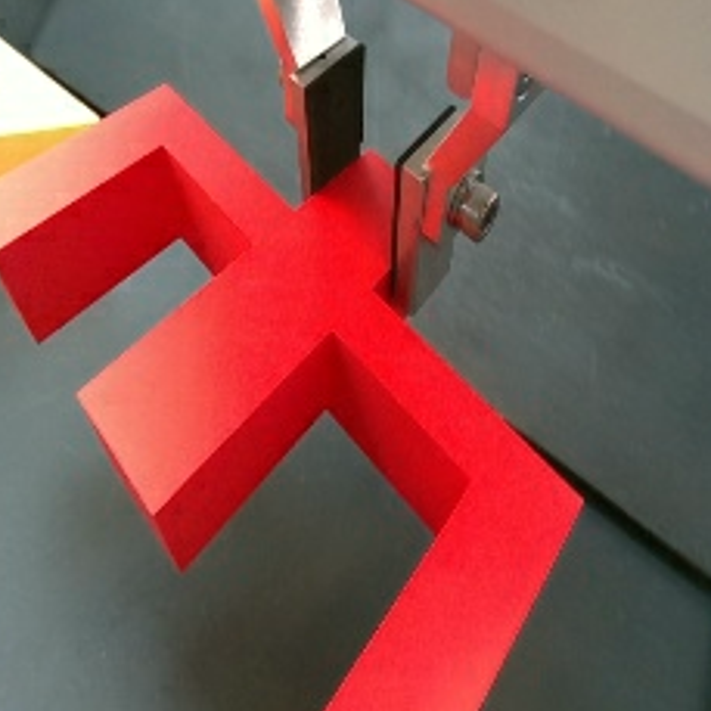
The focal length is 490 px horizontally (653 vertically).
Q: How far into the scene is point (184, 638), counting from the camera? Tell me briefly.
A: The camera sees point (184, 638) at a depth of 15.9 cm.
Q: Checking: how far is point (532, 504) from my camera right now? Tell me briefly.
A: From the lens, point (532, 504) is about 10.8 cm away.
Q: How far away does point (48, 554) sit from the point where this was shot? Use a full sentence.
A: In this image, the depth of point (48, 554) is roughly 16.7 cm.
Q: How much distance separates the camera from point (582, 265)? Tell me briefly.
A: Measured from the camera, point (582, 265) is 25.5 cm away.
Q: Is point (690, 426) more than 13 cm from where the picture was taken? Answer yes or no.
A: Yes.
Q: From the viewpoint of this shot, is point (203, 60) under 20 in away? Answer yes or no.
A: Yes.
